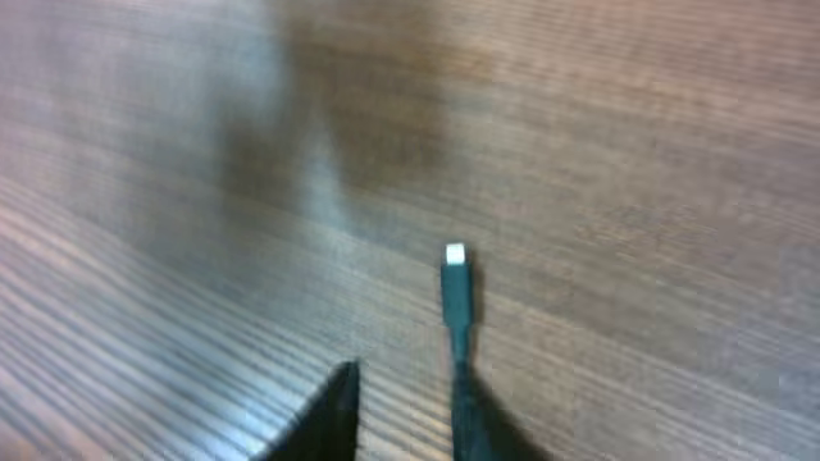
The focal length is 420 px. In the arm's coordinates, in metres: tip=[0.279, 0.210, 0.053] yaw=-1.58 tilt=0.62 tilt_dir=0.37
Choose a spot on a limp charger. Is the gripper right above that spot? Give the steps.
Limp charger: pixel (458, 314)
Going straight down, the gripper lands at: (450, 345)
Error right in the picture ≈ 0.004 m
Error up in the picture ≈ 0.011 m
Picture right, in the arm's axes = (cos(yaw), sin(yaw)) = (cos(-1.58), sin(-1.58)) = (-0.009, -1.000)
Picture up, in the arm's axes = (-sin(yaw), cos(yaw)) = (1.000, -0.009)
Move = error right × picture right + error up × picture up = 0.004 × (-0.009, -1.000) + 0.011 × (1.000, -0.009) = (0.011, -0.004) m
Goal = tip + move = (0.279, 0.210) + (0.011, -0.004) = (0.290, 0.206) m
Length of the move = √(0.011² + (-0.004)²) = 0.012 m
Lined up (within 0.02 m)? 0.012 < 0.02, so yes
